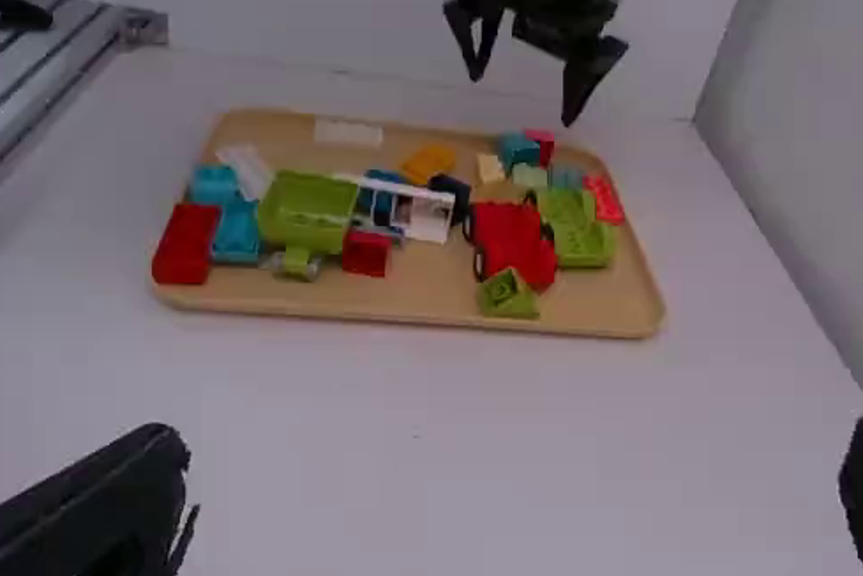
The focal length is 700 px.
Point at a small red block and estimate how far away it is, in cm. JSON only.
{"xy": [180, 260], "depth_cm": 46.6}
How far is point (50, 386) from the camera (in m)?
0.392
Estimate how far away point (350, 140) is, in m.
0.659
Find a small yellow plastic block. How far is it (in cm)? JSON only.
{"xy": [431, 161], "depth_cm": 62.5}
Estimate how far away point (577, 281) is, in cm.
56.8
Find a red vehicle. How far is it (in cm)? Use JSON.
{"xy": [509, 237], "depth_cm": 55.0}
